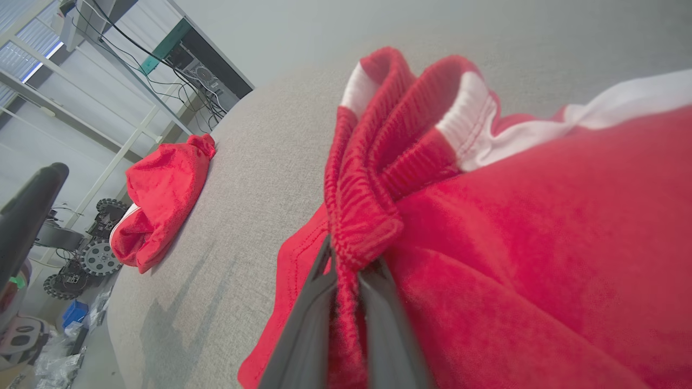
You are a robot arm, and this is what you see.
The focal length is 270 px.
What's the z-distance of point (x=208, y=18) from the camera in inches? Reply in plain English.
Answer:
29.0 in.
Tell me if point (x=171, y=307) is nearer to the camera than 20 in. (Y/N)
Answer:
Y
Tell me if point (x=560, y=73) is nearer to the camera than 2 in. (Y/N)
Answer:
N
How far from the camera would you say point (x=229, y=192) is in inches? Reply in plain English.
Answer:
Close to 11.3 in.
